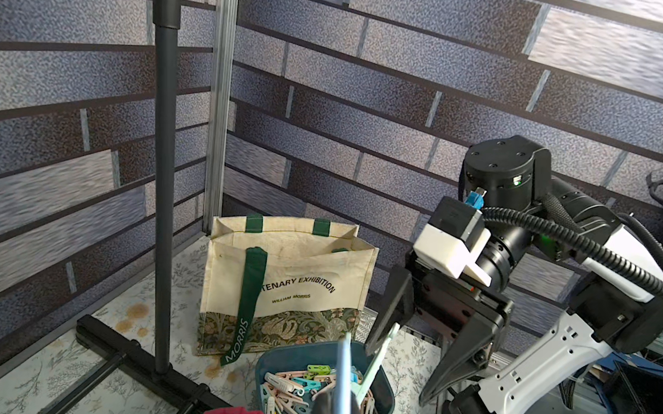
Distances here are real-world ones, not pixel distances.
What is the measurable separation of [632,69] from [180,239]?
1.058 m

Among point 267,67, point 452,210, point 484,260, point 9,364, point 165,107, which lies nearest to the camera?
point 452,210

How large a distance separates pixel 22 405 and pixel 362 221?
27.93 inches

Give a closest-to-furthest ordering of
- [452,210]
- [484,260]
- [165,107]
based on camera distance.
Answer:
[452,210] → [484,260] → [165,107]

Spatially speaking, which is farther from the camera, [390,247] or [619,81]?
[390,247]

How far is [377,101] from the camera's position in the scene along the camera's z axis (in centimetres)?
75.7

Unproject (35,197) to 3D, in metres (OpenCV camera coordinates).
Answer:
(-0.483, -0.014, 0.553)

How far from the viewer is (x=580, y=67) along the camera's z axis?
0.616 m

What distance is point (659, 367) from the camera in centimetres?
86.8

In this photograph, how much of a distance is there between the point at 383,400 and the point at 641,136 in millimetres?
656

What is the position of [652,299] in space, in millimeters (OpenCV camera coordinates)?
(365, 98, 385)

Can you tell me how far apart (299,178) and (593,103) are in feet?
2.078

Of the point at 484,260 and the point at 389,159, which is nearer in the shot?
the point at 484,260

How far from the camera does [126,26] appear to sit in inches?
23.99

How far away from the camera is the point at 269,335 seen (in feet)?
2.320

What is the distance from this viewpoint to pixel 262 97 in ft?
2.812

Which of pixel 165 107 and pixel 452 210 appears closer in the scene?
pixel 452 210

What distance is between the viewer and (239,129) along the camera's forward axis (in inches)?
35.87

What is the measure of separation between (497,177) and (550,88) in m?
0.471

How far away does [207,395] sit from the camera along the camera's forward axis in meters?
0.559

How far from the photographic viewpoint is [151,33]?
2.175 ft

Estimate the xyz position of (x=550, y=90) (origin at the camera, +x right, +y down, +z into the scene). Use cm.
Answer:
(41.0, -20.5, 64.3)

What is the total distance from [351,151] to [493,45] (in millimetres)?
348
